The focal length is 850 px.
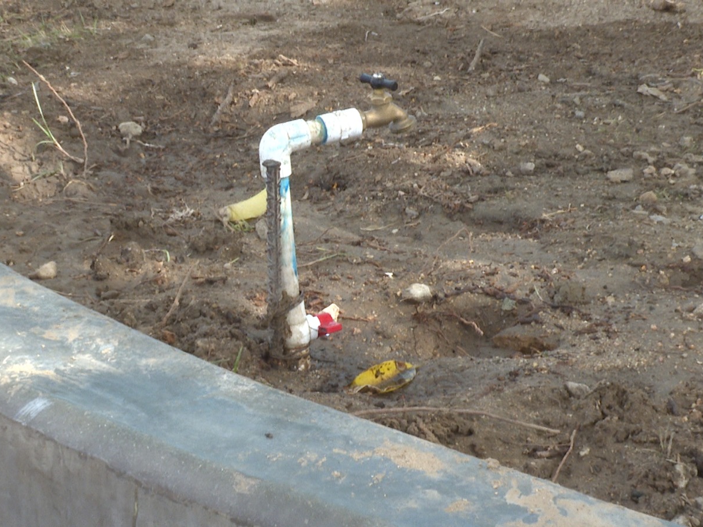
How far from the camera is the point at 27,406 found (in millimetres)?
1625

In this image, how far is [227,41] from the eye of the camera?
6212 mm

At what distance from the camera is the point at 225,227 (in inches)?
150

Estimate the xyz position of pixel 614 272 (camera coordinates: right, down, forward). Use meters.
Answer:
(1.02, 0.04, 3.29)

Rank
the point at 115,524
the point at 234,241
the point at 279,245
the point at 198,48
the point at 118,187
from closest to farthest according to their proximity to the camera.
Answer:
the point at 115,524 → the point at 279,245 → the point at 234,241 → the point at 118,187 → the point at 198,48

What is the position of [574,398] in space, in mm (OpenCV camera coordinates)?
(650, 393, 2460)

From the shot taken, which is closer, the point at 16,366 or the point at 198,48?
the point at 16,366

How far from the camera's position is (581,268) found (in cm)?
336

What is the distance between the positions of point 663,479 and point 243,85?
4.04 m

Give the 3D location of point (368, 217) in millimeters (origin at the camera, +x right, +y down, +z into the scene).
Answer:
(80, -218, 4027)

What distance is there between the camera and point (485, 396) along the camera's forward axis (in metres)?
2.50

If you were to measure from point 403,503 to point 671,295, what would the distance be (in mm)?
2030

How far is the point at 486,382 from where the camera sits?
262 centimetres

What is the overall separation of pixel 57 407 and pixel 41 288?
1.93 feet

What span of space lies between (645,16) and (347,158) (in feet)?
9.55

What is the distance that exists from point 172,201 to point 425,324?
5.78 feet

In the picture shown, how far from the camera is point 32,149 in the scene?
14.9ft

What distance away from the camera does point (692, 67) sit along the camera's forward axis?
5281 mm

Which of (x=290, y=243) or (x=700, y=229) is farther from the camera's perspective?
(x=700, y=229)

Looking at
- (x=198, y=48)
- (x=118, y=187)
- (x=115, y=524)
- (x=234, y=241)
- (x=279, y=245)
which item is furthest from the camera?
(x=198, y=48)

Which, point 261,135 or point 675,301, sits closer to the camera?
point 675,301

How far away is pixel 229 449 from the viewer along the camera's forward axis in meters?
1.50

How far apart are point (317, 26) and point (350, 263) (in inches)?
137
